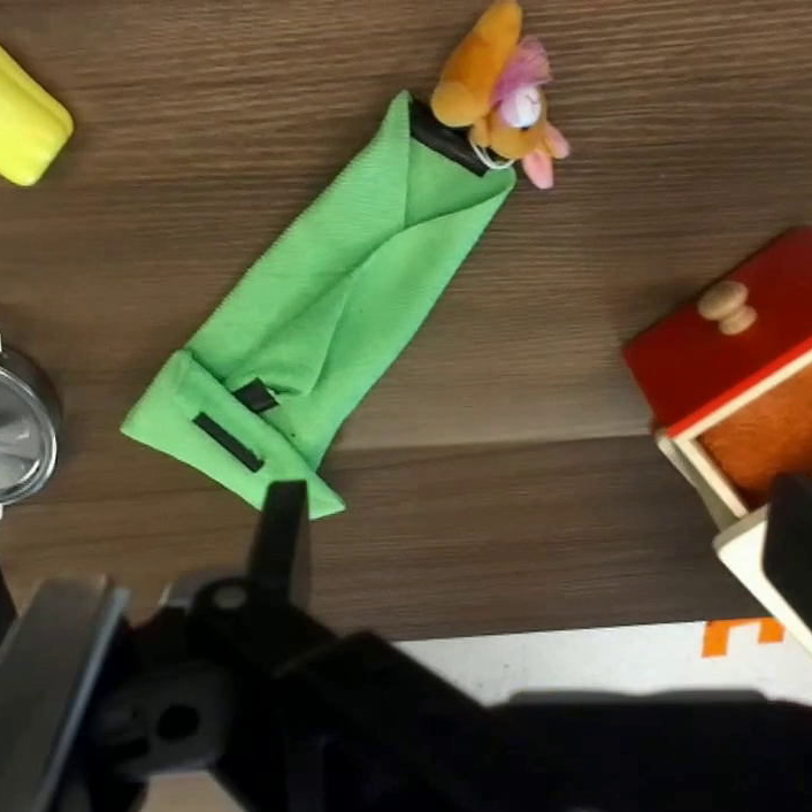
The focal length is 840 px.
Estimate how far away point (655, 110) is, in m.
0.408
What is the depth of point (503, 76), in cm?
37.1
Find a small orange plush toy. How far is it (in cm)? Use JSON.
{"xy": [488, 99], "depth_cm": 37.3}
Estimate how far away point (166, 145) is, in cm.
41.0
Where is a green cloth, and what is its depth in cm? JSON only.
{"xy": [309, 329], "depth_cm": 44.9}
